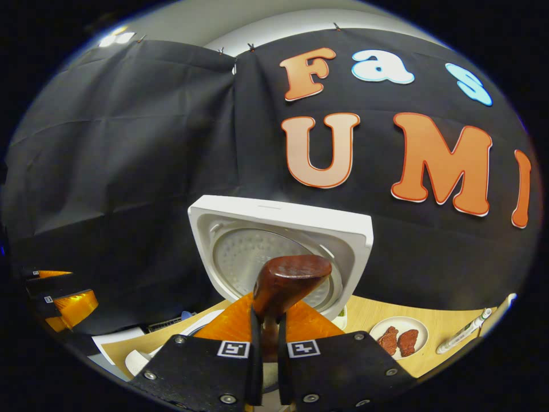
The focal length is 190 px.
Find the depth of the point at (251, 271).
227 mm
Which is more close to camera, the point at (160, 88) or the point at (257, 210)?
the point at (257, 210)
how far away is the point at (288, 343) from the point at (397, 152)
583 mm
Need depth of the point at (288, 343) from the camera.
63 mm
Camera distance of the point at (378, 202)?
509 mm
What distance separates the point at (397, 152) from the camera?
440 mm
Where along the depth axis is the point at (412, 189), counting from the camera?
430 mm
